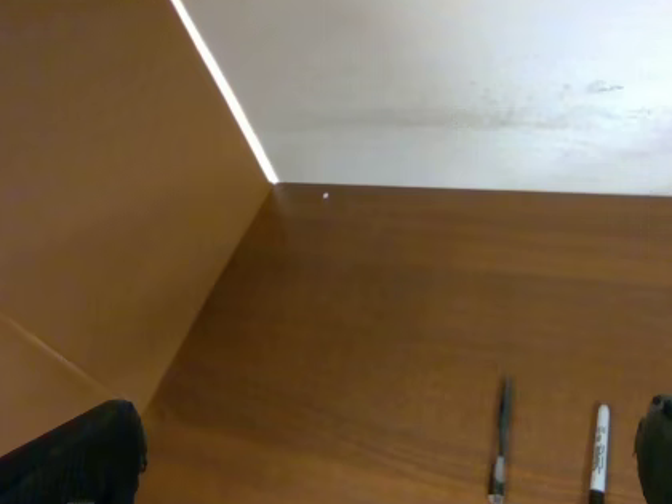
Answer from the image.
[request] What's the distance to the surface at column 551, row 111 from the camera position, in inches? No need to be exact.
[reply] Somewhere near 24 inches.
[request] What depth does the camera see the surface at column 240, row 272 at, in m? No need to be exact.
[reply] Around 0.80 meters.
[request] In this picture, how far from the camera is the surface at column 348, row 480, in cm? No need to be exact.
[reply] Somewhere near 55 centimeters.
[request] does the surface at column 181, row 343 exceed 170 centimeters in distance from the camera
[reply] no
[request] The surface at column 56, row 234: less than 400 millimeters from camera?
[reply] no
